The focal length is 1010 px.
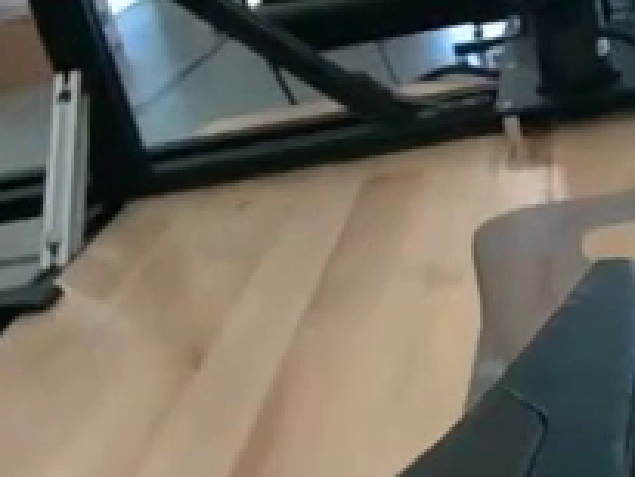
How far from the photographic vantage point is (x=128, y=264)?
0.689m

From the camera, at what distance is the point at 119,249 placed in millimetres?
722

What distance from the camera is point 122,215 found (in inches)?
30.65

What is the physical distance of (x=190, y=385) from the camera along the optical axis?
529 mm

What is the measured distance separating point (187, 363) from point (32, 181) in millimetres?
369

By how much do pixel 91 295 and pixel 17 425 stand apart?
13.1cm

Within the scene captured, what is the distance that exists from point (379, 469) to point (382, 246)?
0.679 ft

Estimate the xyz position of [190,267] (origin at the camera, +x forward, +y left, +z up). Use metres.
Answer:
(0.657, 0.073, -0.016)

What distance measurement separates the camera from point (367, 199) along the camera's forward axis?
2.247ft

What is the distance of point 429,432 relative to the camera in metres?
0.437

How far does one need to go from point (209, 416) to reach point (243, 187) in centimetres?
29.2

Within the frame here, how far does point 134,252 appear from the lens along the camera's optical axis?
2.327 feet

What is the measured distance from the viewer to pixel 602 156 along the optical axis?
63.7 centimetres

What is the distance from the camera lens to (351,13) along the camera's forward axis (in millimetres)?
1069

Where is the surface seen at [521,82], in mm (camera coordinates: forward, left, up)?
(746, -153, 118)

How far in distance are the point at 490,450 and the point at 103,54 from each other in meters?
0.749

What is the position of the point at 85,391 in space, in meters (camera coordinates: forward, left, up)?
(0.559, 0.111, -0.075)
